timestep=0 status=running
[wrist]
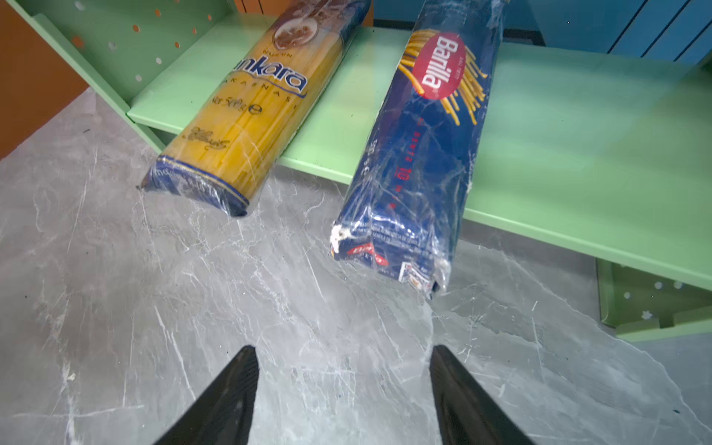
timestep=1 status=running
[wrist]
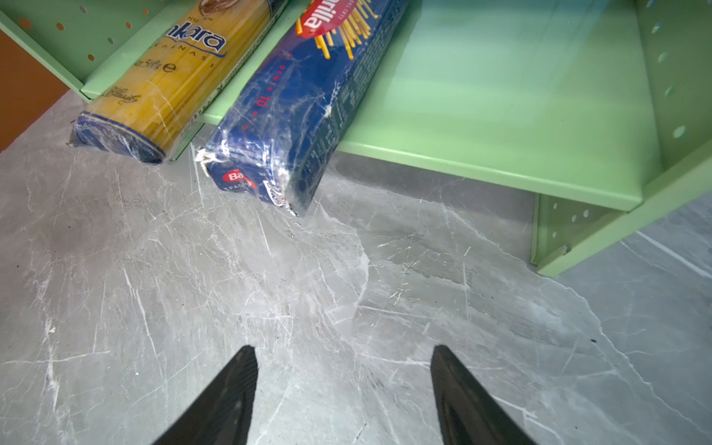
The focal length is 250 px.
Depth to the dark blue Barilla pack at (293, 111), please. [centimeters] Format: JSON {"result_cm": 13.1}
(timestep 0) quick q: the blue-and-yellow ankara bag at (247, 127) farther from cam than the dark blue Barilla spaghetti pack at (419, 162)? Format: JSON {"result": true}
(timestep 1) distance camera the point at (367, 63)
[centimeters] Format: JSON {"result_cm": 17.3}
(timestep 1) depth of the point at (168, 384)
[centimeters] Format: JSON {"result_cm": 24.3}
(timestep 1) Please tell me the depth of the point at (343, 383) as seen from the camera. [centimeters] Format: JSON {"result_cm": 22.1}
